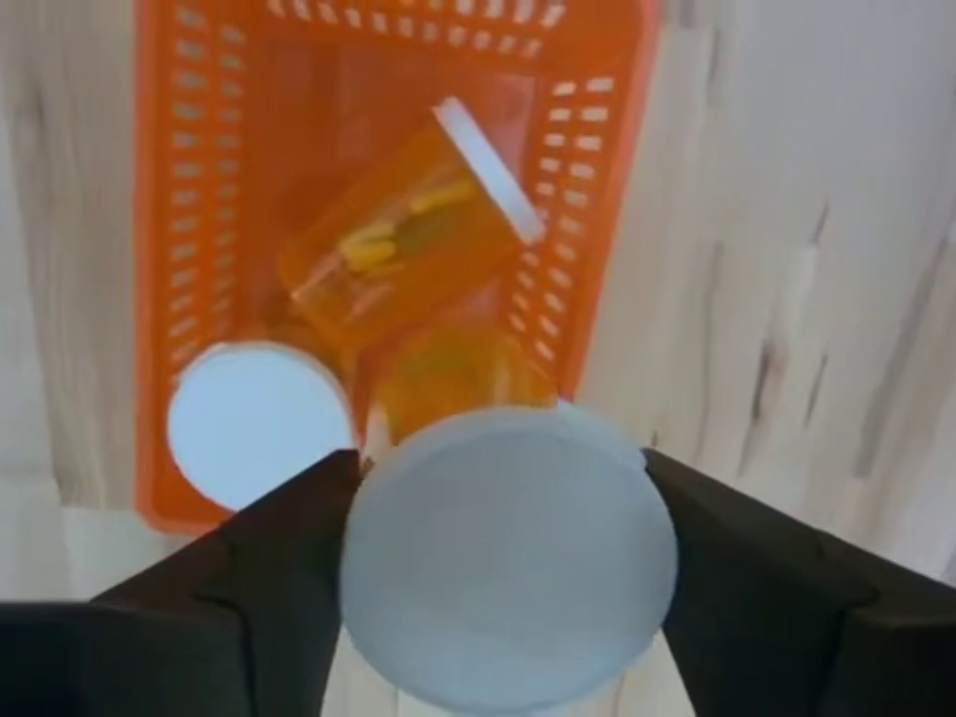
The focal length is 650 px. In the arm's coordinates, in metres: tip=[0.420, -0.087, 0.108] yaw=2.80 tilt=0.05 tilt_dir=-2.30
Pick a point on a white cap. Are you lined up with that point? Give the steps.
White cap: at (512, 548)
Where the gripper would land: (492, 472)
Error right in the picture ≈ 0.000 m
Error up in the picture ≈ 0.004 m
Picture right, in the arm's axes = (cos(yaw), sin(yaw)) = (cos(2.80), sin(2.80)) = (-0.942, 0.335)
Picture up, in the arm's axes = (-sin(yaw), cos(yaw)) = (-0.335, -0.942)
Move = error right × picture right + error up × picture up = 0.000 × (-0.942, 0.335) + 0.004 × (-0.335, -0.942) = (-0.001, -0.004) m
Goal = tip + move = (0.420, -0.087) + (-0.001, -0.004) = (0.419, -0.091) m
Distance to move = √((-0.001)² + (-0.004)²) = 0.004 m
Lined up (within 0.02 m)? 0.004 < 0.02, so yes
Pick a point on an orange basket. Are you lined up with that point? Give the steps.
Orange basket: at (291, 86)
Where the gripper would land: (492, 472)
Error right in the picture ≈ -0.050 m
Error up in the picture ≈ 0.069 m
Picture right, in the arm's axes = (cos(yaw), sin(yaw)) = (cos(2.80), sin(2.80)) = (-0.942, 0.335)
Picture up, in the arm's axes = (-sin(yaw), cos(yaw)) = (-0.335, -0.942)
Move = error right × picture right + error up × picture up = -0.050 × (-0.942, 0.335) + 0.069 × (-0.335, -0.942) = (0.024, -0.082) m
Goal = tip + move = (0.420, -0.087) + (0.024, -0.082) = (0.444, -0.169) m
Distance to move = √(0.024² + (-0.082)²) = 0.085 m
Lined up (within 0.02 m)? 0.085 ≥ 0.02, so no
